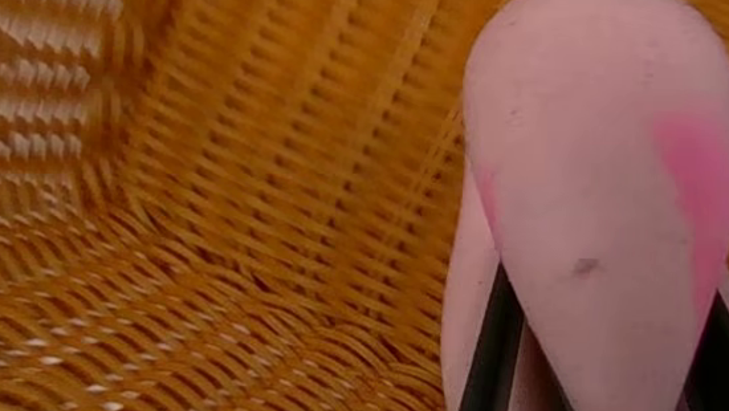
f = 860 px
**Question:** Along the optical axis, what's the offset from the surface at (3, 300) to the surface at (293, 133)?
a) 60 millimeters
b) 90 millimeters
c) 40 millimeters
d) 134 millimeters
**Answer:** c)

